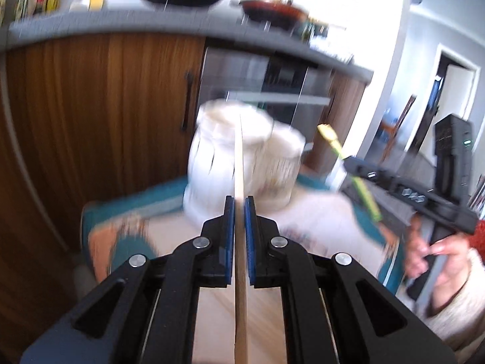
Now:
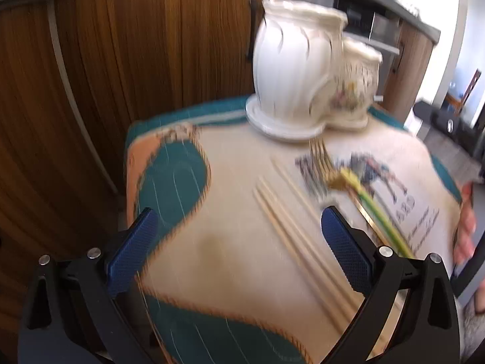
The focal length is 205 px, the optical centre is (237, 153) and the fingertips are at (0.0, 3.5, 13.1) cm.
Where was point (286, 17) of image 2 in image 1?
[217, 142]
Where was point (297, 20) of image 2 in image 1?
[226, 146]
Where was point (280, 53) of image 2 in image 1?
[210, 173]
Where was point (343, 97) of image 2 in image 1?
[267, 187]
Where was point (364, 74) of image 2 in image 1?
[286, 165]
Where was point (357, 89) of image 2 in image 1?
[279, 180]
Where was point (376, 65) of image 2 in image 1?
[298, 157]
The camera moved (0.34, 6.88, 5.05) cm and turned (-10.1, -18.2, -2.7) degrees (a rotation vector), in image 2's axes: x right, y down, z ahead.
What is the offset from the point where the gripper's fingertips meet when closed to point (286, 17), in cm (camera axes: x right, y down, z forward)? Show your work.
In image 1: (217, 142)
Lens distortion: too large to triangulate
Depth ≈ 14.3 cm
Right of the camera ≈ 4.2 cm
Down from the camera ≈ -11.6 cm
From the fingertips = (right, down, depth) − fingertips = (4.2, -11.6, 14.3) − (0.0, 3.5, 13.1) = (4.2, -15.1, 1.2) cm
Between the fingers? no
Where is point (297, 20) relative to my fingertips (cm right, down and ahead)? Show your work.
In image 1: (226, 146)
Lens distortion: too large to triangulate
Depth ≈ 14.0 cm
Right of the camera ≈ 5.0 cm
Down from the camera ≈ -11.2 cm
From the fingertips = (right, down, depth) − fingertips = (5.0, -11.2, 14.0) − (0.0, 3.5, 13.1) = (5.0, -14.7, 0.9) cm
Between the fingers? no
